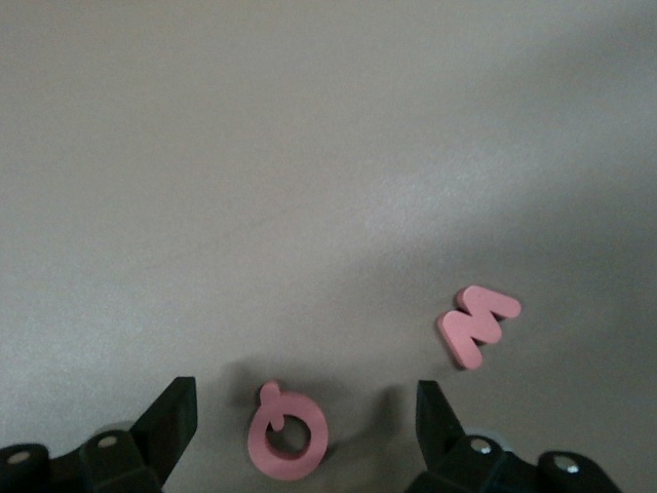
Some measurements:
Q1. How far into the scene is the spot at (x=184, y=166), counting from the camera (centimeters)?
A1. 18.0cm

Q2. Checking: how far is the spot at (x=74, y=478) from my camera right now (centimeters)?
A2. 10.2cm

Q3. So how far is the spot at (x=457, y=44) from the spot at (x=316, y=297) (centimeters)?
A3. 14.0cm

Q4. If I'm looking through this camera, how far away is the spot at (x=226, y=237) (centimeters)?
A4. 17.6cm

